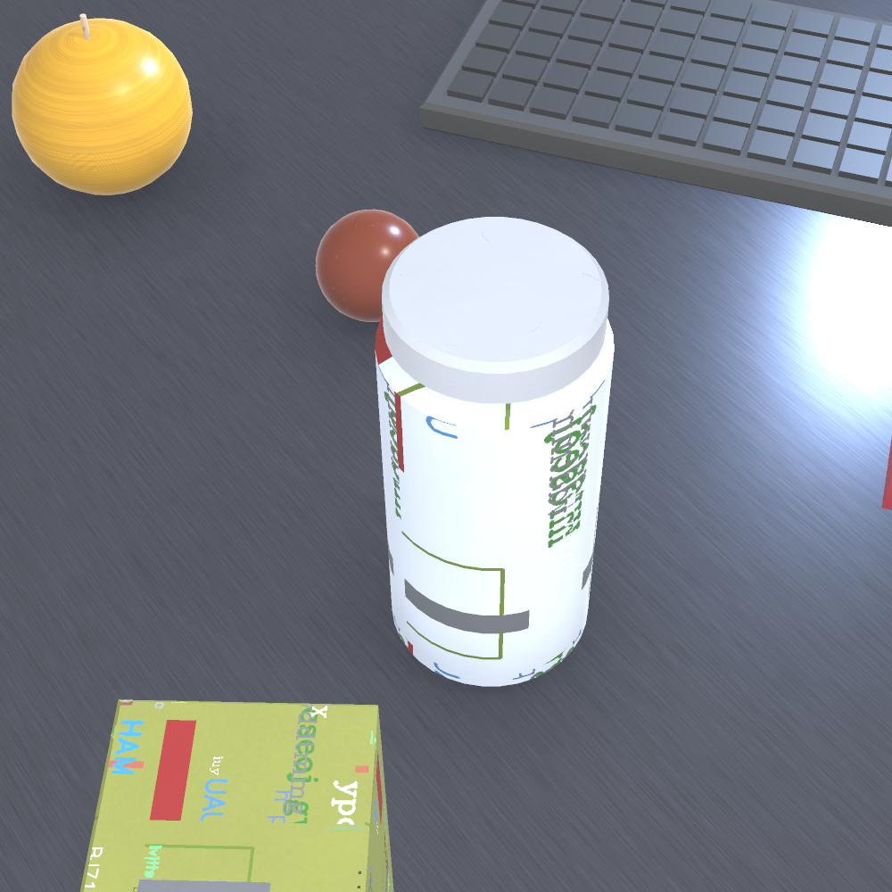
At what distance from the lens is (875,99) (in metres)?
0.66

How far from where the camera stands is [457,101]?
66.8 centimetres

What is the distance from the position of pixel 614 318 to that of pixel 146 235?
0.644 ft

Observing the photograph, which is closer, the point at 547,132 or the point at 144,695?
the point at 144,695

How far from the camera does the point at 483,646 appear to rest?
0.46m

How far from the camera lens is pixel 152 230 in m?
0.64

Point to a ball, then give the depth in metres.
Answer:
(360, 260), 0.566 metres

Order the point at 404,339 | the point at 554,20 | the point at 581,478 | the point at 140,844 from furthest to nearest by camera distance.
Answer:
the point at 554,20
the point at 581,478
the point at 404,339
the point at 140,844

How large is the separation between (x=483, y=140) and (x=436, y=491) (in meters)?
0.30

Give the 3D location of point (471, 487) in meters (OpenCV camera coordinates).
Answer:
(0.007, 0.011, 0.408)

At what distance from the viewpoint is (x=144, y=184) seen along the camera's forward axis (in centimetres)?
63.5

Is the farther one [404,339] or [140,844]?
[404,339]

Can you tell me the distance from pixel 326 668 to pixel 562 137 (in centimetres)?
27.4

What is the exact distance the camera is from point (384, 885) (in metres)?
0.30

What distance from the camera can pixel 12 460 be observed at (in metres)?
0.55

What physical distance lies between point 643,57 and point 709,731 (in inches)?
13.31

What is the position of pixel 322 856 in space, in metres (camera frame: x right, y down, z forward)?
(-0.020, 0.068, 0.252)

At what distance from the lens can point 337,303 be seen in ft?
1.90
